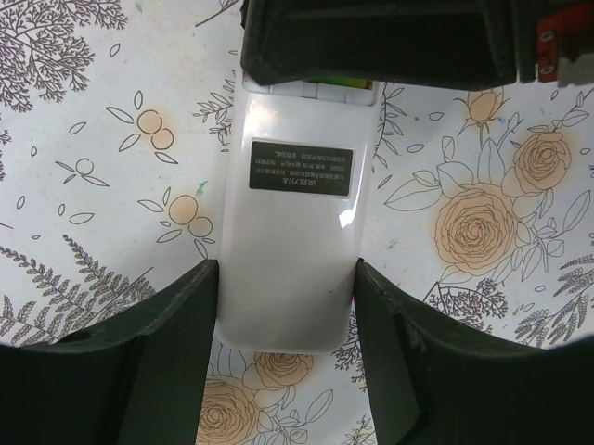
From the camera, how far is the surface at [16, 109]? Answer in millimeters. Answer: 137 mm
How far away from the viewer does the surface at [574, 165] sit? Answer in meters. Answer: 0.161 m
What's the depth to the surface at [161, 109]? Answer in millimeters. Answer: 141 mm
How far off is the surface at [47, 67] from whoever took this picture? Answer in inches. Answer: 5.3 in
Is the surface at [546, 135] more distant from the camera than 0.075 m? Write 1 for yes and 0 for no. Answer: 1
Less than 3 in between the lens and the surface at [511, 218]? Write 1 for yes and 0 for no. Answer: 0
